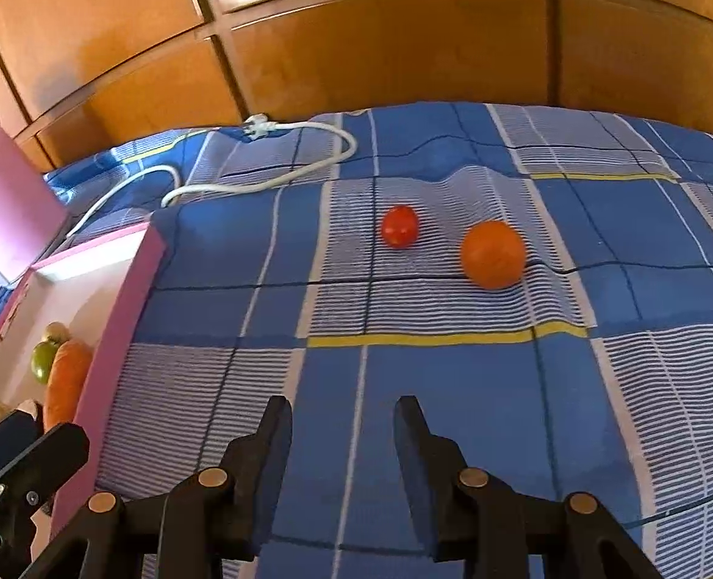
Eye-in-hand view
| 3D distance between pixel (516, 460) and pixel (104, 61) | 23.8 inches |
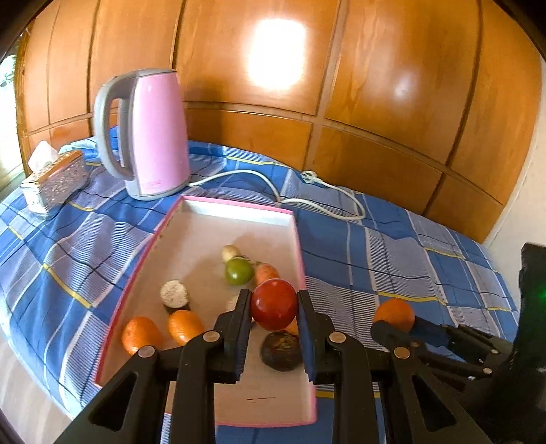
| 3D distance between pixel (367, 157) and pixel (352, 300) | 14.7 inches |
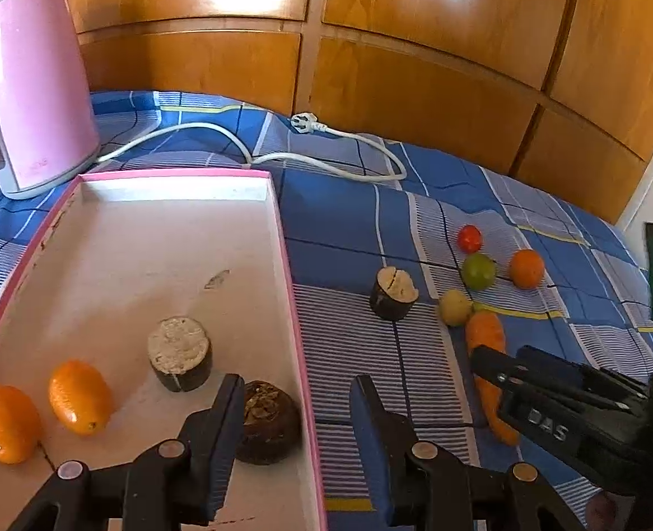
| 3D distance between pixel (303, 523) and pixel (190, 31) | 21.4 inches |
